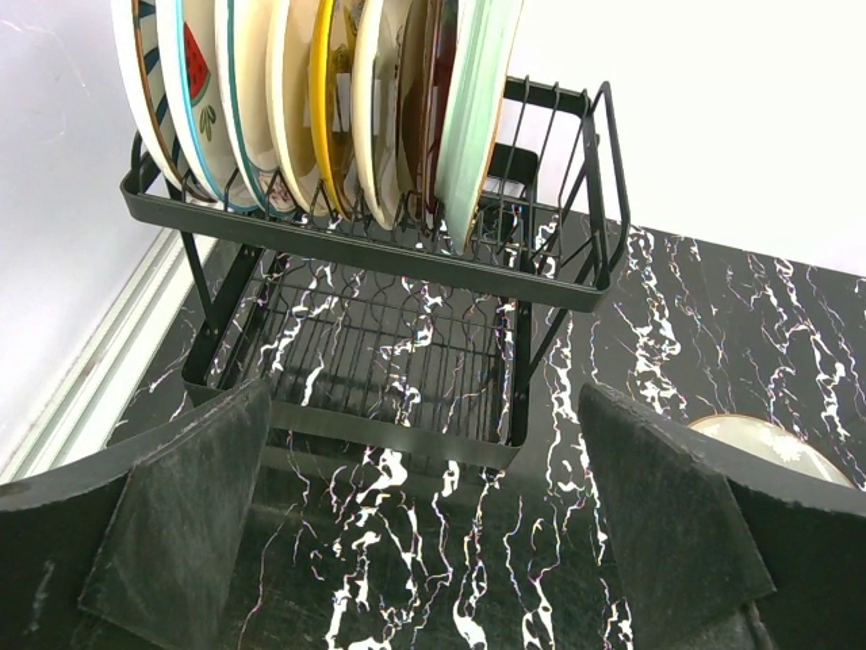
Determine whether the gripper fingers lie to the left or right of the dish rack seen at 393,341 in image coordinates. right
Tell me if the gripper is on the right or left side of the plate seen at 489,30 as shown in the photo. left
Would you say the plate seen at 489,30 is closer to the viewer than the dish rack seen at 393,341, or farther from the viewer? closer
